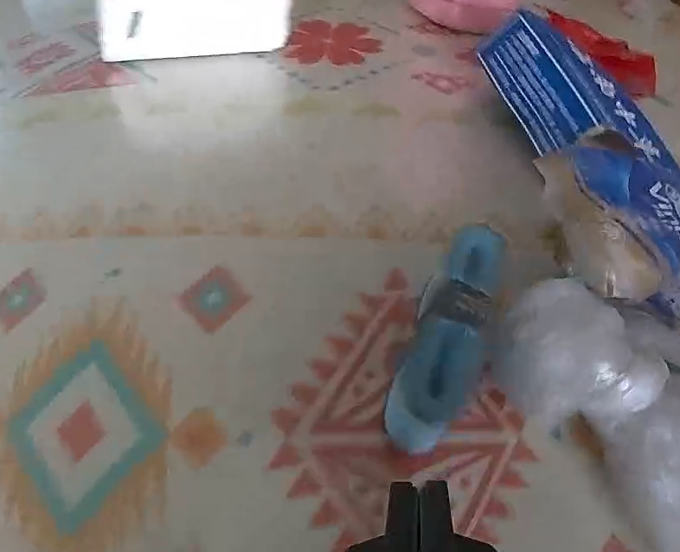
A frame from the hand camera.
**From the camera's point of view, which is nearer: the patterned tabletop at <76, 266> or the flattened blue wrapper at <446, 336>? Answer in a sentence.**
Of the patterned tabletop at <76, 266> and the flattened blue wrapper at <446, 336>, the camera is closer to the flattened blue wrapper.

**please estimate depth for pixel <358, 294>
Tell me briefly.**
The z-distance from the camera to pixel <358, 294> is 6.5 in.

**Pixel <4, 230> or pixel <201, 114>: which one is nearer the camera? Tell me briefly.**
Depth-wise, of pixel <4, 230> and pixel <201, 114>, the nearer is pixel <4, 230>.

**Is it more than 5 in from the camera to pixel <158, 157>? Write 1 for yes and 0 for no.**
1

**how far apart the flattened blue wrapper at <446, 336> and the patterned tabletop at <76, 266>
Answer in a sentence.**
From the flattened blue wrapper at <446, 336> to the patterned tabletop at <76, 266> it is 4.9 in.

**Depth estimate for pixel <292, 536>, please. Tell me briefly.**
The camera's distance to pixel <292, 536> comes out to 4.7 in.

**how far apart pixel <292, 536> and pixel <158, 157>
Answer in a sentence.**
The vector from pixel <292, 536> to pixel <158, 157> has a length of 5.9 in.

